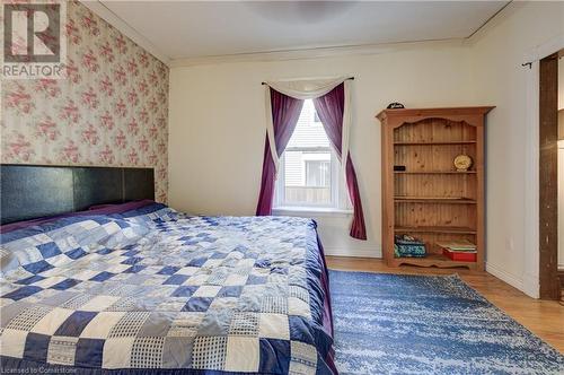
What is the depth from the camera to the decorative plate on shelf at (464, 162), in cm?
285.9
